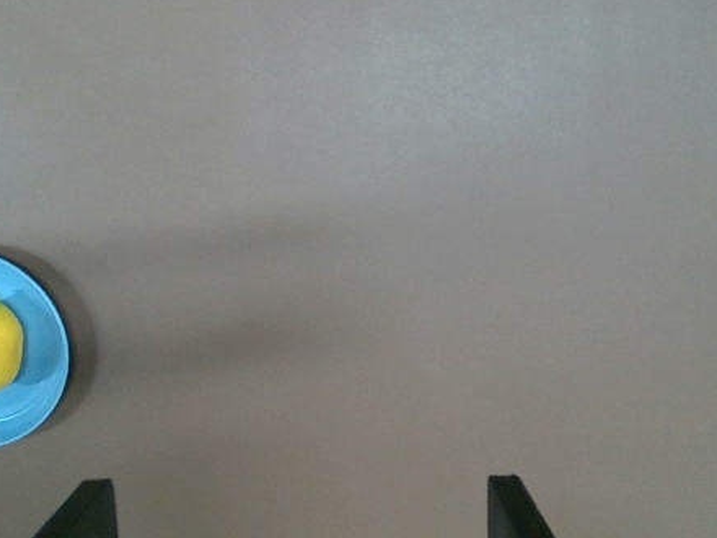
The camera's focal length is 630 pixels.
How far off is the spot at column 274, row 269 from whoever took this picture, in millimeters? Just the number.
601

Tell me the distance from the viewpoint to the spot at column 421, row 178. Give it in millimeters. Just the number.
585

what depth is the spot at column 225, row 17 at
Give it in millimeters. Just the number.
554

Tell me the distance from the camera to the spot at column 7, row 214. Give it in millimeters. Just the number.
588

